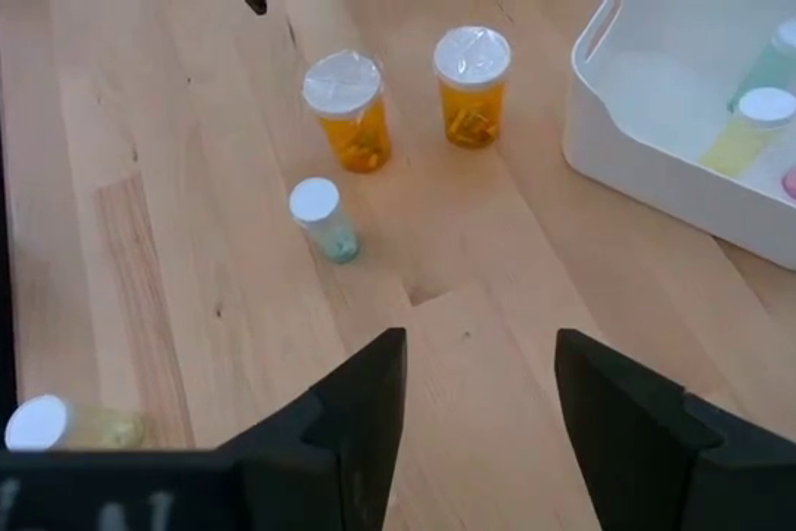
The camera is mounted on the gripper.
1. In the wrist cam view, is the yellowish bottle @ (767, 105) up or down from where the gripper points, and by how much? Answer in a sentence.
In the eye-in-hand camera, the up/down gap between the gripper's aim and the yellowish bottle @ (767, 105) is 4.7cm up.
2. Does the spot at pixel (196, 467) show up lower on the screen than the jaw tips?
Yes.
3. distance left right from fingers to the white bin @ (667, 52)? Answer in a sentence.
With respect to the gripper tips, the lateral displacement of the white bin is 15.4cm right.
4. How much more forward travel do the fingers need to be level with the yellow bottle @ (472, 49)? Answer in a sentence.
The axial distance from the jaws to the yellow bottle @ (472, 49) is 21.2cm.
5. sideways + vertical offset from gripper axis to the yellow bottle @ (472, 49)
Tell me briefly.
Move the gripper 0.7cm right and 7.6cm up.
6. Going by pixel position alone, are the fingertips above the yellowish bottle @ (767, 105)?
No.
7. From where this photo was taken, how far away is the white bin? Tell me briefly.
The white bin lies at roughly 34.9cm from the camera.
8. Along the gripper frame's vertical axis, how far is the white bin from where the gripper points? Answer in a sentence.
In the tool frame, the up-or-down offset from the tool line to the white bin is 8.0cm up.
